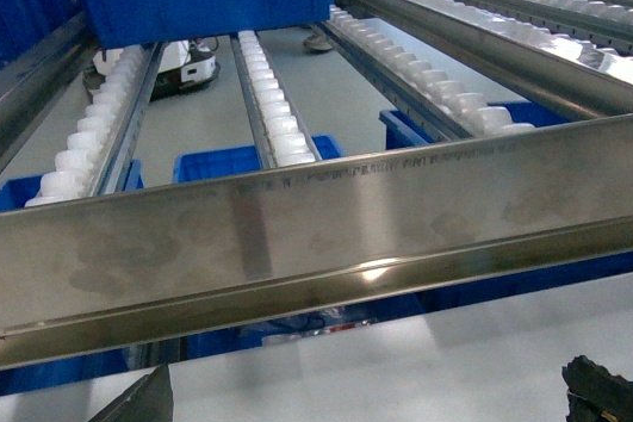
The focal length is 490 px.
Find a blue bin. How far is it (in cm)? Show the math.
Position in the image: (126, 16)
Opposite edges: (90, 17), (328, 17)
Size in pixels = 328 - 90 = 238 px
Actual size: about 31.6 cm
Distance = focal length * actual size / size in pixels = 490 * 31.6 / 238 = 65.1 cm
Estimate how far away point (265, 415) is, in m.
0.339
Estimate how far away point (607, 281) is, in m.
0.404
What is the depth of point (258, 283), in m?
0.276
